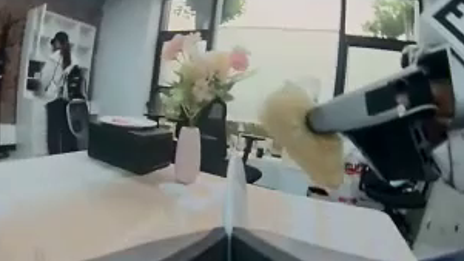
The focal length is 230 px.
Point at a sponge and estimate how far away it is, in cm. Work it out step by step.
Pixel: (298, 133)
Edge pixels: (271, 92), (343, 179)
Span in pixels = √((343 - 271)² + (179 - 92)²) = 113 px
Real span ≈ 10.1 cm
Depth = focal length × real span / span in pixels = 230 × 10.1 / 113 = 20.6 cm
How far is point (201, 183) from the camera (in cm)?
52.4
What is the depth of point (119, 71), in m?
3.15
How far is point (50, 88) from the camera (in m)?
2.59
